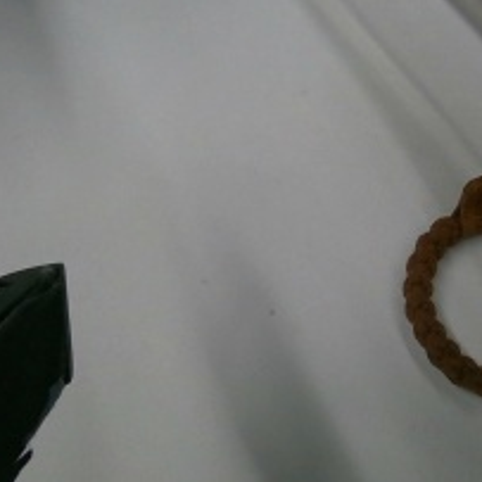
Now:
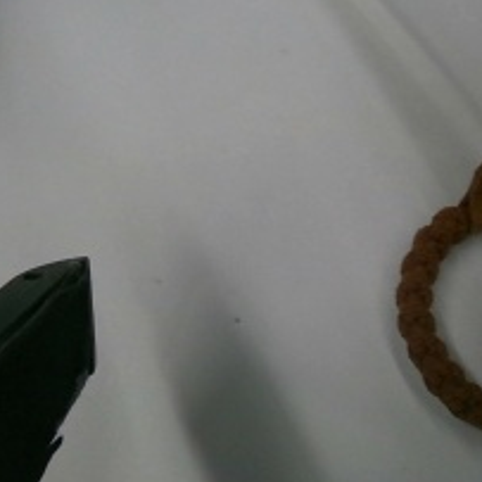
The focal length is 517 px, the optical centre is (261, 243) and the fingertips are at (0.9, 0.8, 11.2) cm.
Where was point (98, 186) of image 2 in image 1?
[149, 202]
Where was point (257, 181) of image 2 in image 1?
[284, 197]
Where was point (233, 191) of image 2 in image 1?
[265, 205]
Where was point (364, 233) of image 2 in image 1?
[375, 239]
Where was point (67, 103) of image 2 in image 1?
[119, 131]
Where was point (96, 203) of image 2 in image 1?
[148, 216]
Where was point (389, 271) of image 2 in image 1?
[396, 269]
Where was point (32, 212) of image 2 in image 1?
[92, 225]
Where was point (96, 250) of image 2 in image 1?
[148, 256]
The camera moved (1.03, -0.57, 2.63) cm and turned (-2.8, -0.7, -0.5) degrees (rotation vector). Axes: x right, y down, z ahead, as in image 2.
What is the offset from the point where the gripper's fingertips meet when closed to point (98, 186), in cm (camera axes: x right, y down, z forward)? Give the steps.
Same point in image 1: (149, 202)
Lens distortion: small
Without the rotation = (149, 202) rotated by (2.8, 0.7, 0.5) degrees = (156, 176)
Disparity in x = 156 - 98 = 58 px
Pixels from centre = 156 - 261 = -105 px
Depth = (focal length × move right - pixels from centre × move ahead) / disparity = (517 × 1.03 - (-105) × 2.63) / 58 = (532.51 - (-276.15)) / 58 = 808.66 / 58 = 13.9 cm
Right of the camera = (x - centre x) × depth / focal length = (98 - 261) × 13.9 / 517 = -4.4 cm
Down from the camera = (y - centre y) × depth / focal length = (186 - 243) × 13.9 / 517 = -1.5 cm
Offset = (right, down, depth) - fingertips = (-4.4, -1.5, 13.9) - (0.9, 0.8, 11.2) = (-5.3, -2.3, 2.7) cm
Between the fingers? no
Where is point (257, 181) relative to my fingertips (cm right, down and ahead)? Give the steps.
Same point in image 1: (284, 197)
Lens distortion: small
Without the rotation = (284, 197) rotated by (2.8, 0.7, 0.5) degrees = (291, 172)
Disparity in x = 291 - 257 = 34 px
Pixels from centre = 291 - 261 = 30 px
Depth = (focal length × move right - pixels from centre × move ahead) / disparity = (517 × 1.03 - 30 × 2.63) / 34 = (532.51 - 78.9) / 34 = 453.61 / 34 = 13.3 cm
Right of the camera = (x - centre x) × depth / focal length = (257 - 261) × 13.3 / 517 = -0.1 cm
Down from the camera = (y - centre y) × depth / focal length = (181 - 243) × 13.3 / 517 = -1.6 cm
Offset = (right, down, depth) - fingertips = (-0.1, -1.6, 13.3) - (0.9, 0.8, 11.2) = (-1.0, -2.4, 2.1) cm
Between the fingers? no
